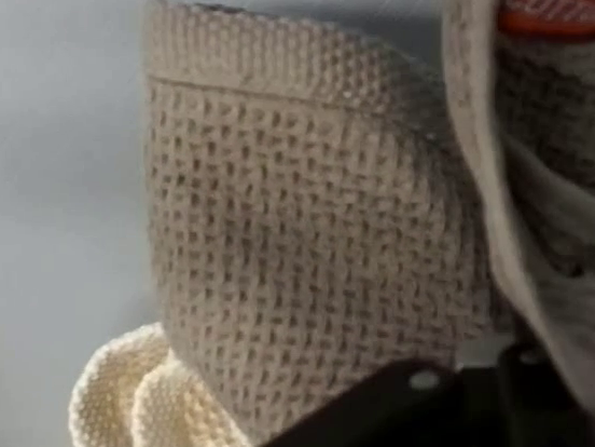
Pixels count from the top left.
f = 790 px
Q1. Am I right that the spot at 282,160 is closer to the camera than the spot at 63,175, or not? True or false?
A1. True

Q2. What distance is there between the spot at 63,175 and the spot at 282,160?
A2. Around 147 millimetres, point to point.

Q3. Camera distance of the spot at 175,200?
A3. 165 millimetres from the camera.

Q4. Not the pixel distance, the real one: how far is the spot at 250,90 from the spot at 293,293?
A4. About 41 millimetres.

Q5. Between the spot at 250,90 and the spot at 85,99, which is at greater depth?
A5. The spot at 85,99 is further away.

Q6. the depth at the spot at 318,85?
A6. 156 millimetres from the camera.

